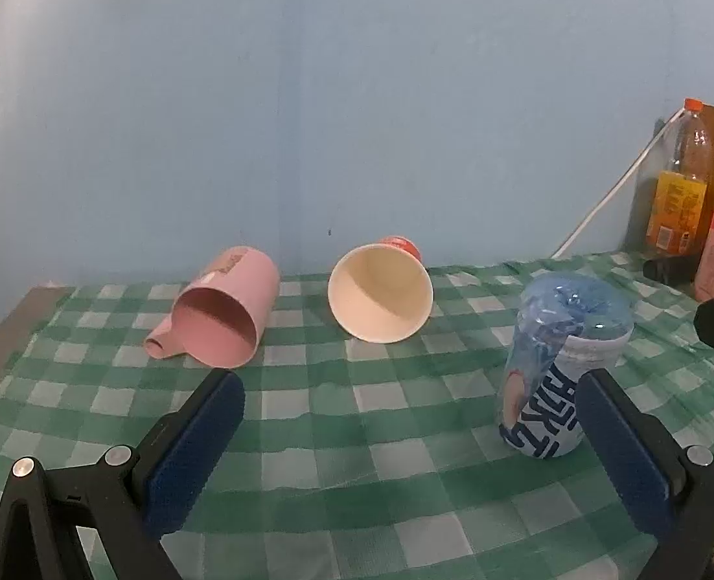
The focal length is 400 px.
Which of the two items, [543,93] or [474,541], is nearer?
[474,541]

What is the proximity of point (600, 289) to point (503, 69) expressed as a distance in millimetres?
328

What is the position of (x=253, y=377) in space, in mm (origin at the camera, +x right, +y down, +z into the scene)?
(-82, 69, 301)

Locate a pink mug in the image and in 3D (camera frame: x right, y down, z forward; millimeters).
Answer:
(223, 316), at (-118, 25, 335)

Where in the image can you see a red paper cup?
(381, 294)

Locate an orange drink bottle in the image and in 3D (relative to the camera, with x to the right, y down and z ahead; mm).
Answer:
[679,187], at (471, -142, 427)

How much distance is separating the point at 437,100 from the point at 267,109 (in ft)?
0.618

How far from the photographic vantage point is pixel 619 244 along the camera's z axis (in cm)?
54.7

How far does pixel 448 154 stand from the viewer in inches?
17.20

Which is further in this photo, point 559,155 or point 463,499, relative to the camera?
point 559,155

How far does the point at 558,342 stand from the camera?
0.605 ft

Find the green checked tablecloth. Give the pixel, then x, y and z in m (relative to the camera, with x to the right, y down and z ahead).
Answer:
(359, 439), at (0.000, 0.099, 0.249)

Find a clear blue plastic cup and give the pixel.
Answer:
(560,368)

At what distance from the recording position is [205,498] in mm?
199

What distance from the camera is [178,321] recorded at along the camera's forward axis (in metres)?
0.300

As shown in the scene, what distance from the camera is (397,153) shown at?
428 mm

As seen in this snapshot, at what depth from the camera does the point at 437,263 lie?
501 millimetres

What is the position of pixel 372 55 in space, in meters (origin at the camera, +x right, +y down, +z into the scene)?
(0.011, -0.248, 0.370)

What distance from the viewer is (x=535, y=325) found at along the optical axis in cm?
19.4

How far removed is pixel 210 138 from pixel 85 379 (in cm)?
27.1

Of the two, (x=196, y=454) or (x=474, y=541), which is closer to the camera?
(x=196, y=454)

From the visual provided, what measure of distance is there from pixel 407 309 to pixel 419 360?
0.052 metres
